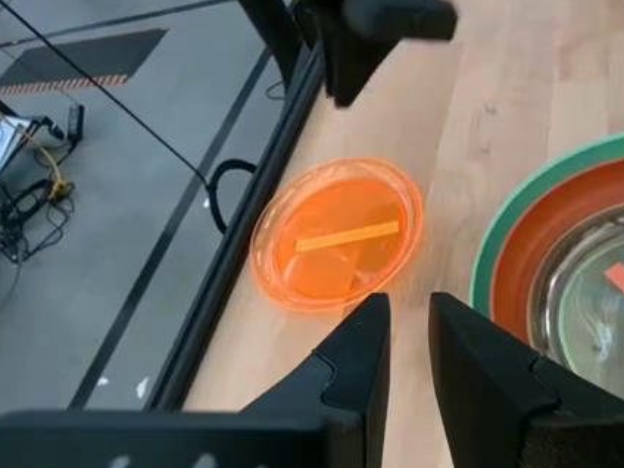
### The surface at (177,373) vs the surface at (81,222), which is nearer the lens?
the surface at (177,373)

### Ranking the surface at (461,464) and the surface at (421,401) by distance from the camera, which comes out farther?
the surface at (421,401)

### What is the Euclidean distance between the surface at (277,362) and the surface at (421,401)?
roughly 11.8 centimetres

